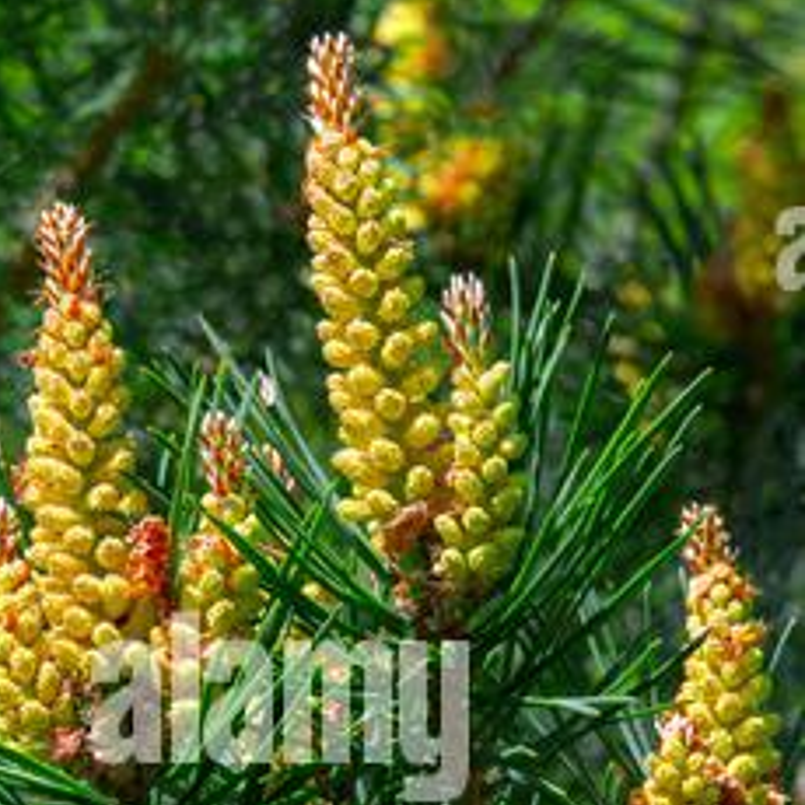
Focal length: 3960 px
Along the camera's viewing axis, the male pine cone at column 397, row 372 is 40.9 cm out.
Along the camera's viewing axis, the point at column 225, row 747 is 40.9 cm out.
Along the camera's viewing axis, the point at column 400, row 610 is 41.6 cm out.
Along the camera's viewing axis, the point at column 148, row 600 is 41.0 cm out.
